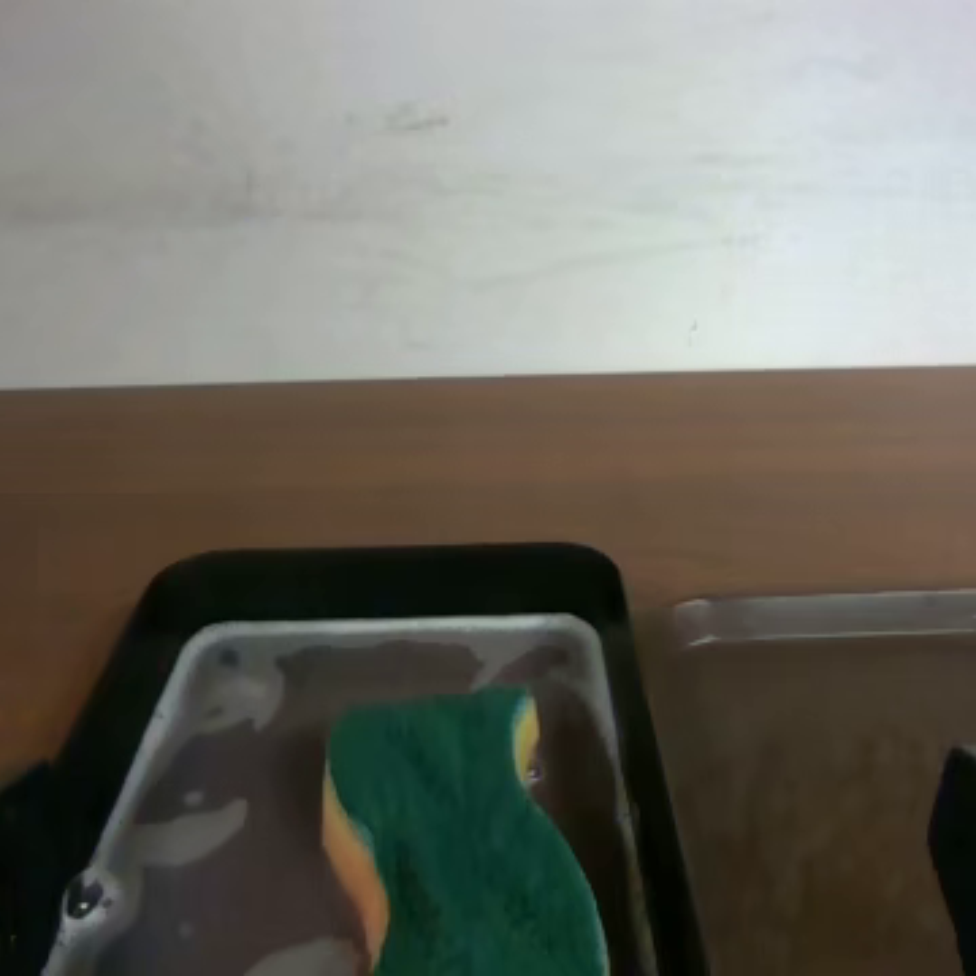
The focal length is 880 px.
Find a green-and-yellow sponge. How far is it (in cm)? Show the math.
Pixel: (454, 863)
Endpoints: (341, 884), (549, 821)
Apparent size = sqrt((549 - 341)**2 + (884 - 821)**2) = 217 px
Actual size ~ 6.6 cm
Depth = focal length * actual size / apparent size = 880 * 6.6 / 217 = 26.8 cm
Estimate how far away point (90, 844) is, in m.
0.28
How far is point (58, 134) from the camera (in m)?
0.55
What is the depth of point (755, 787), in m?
0.30
